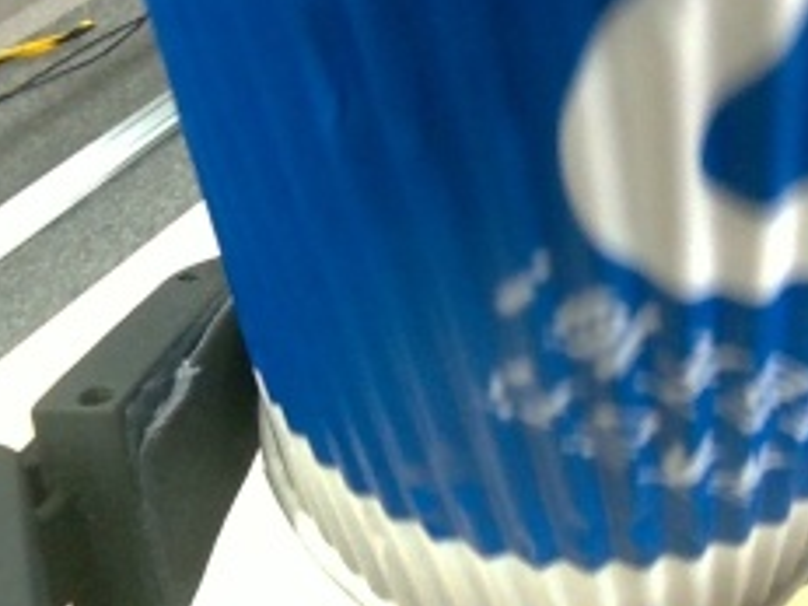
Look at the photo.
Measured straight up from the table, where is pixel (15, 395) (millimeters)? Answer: 0 mm
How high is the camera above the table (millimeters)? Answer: 435 mm
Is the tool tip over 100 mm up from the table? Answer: Yes
